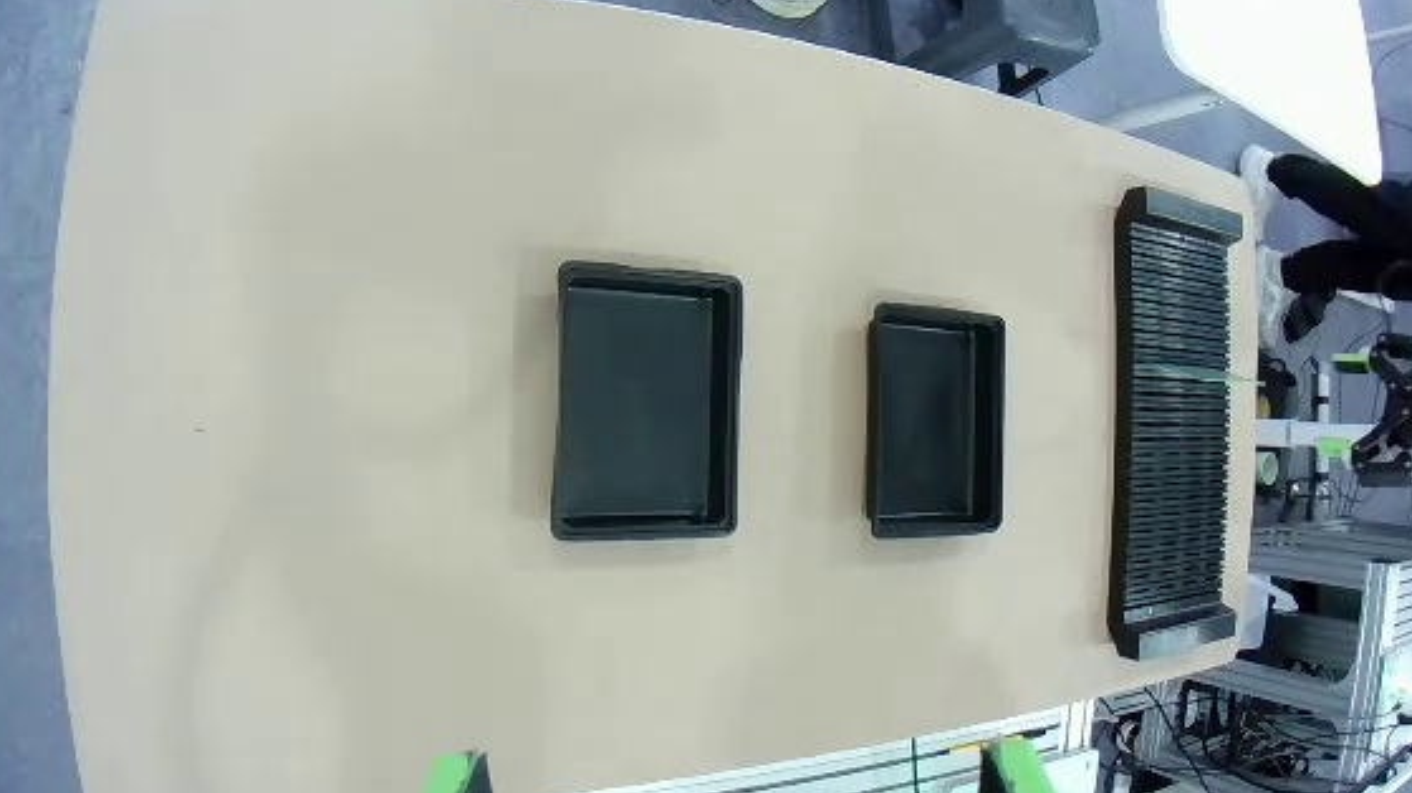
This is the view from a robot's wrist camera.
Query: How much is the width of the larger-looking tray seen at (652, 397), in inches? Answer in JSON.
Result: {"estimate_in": 5.1}
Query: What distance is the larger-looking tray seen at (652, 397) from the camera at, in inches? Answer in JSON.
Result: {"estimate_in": 26.0}
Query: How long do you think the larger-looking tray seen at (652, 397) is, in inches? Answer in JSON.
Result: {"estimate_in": 7.5}
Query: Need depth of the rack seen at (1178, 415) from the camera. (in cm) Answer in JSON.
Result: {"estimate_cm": 88.7}
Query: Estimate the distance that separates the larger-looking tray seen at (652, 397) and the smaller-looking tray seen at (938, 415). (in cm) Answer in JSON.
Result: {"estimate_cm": 26.0}
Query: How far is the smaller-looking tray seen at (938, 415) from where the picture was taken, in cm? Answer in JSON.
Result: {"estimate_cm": 77.1}
